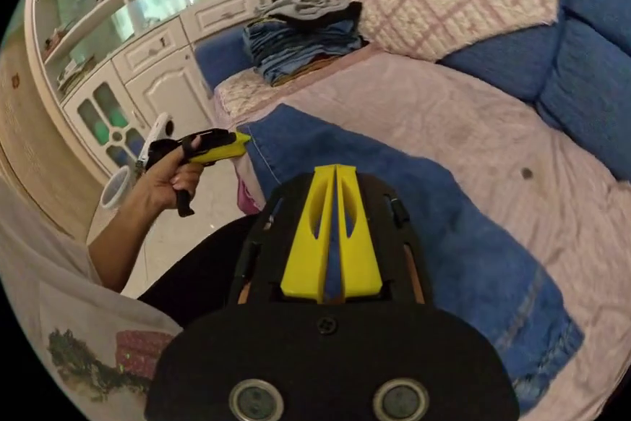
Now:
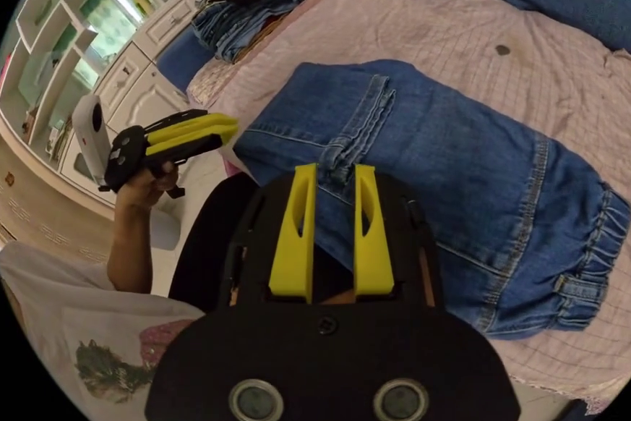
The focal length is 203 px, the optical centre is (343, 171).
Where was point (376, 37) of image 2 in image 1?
[422, 125]
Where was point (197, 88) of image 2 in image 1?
[227, 94]
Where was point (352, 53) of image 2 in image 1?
[397, 135]
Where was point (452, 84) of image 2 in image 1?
[479, 202]
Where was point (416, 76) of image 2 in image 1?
[455, 190]
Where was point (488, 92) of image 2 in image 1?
[507, 216]
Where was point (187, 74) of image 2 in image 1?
[221, 74]
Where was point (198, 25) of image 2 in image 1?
[251, 35]
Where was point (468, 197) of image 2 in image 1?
[471, 311]
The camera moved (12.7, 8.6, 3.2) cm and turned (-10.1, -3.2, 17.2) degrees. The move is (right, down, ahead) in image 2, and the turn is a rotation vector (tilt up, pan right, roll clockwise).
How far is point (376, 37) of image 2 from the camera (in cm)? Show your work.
Same point in image 1: (422, 125)
Lens distortion: too large to triangulate
Estimated depth ≈ 58.3 cm
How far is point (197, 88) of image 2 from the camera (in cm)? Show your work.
Same point in image 1: (227, 94)
Lens distortion: too large to triangulate
Estimated depth ≈ 108.8 cm
